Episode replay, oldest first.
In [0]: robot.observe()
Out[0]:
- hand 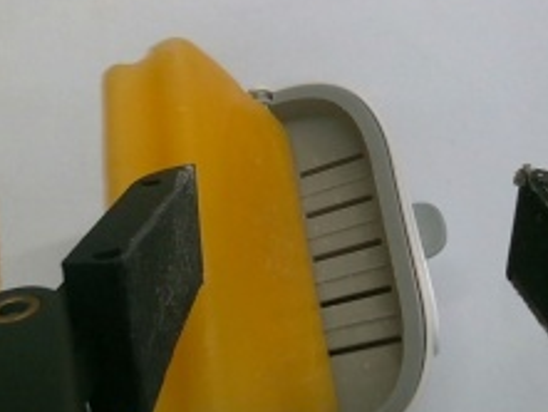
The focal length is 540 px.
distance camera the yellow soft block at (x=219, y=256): 0.142 meters.
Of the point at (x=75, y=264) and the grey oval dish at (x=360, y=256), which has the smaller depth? The point at (x=75, y=264).
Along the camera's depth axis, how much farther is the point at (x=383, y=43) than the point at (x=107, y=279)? 0.197 meters.
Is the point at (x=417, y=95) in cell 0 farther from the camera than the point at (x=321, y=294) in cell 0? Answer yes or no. Yes.
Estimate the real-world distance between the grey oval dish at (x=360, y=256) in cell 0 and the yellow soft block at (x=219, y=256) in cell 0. 0.068 meters.
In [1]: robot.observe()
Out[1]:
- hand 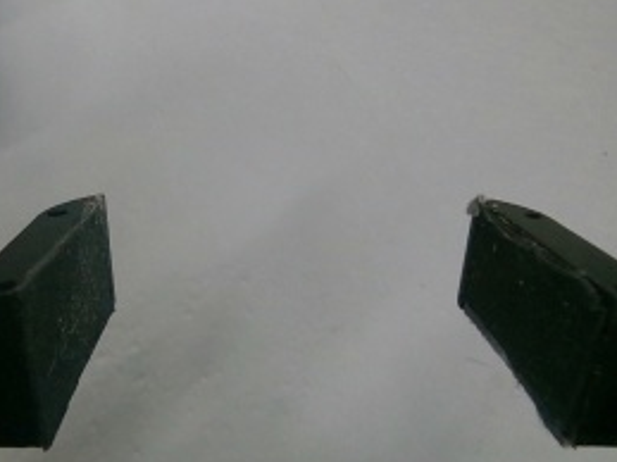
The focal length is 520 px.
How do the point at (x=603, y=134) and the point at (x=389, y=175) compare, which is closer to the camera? The point at (x=389, y=175).
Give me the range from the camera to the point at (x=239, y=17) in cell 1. 0.203 meters.
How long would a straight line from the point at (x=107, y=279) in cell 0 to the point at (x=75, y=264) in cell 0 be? 0.005 meters.
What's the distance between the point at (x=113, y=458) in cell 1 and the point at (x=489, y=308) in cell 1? 0.097 meters.
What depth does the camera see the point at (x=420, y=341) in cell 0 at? 0.171 meters.
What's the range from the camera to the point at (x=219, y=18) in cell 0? 0.275 meters.
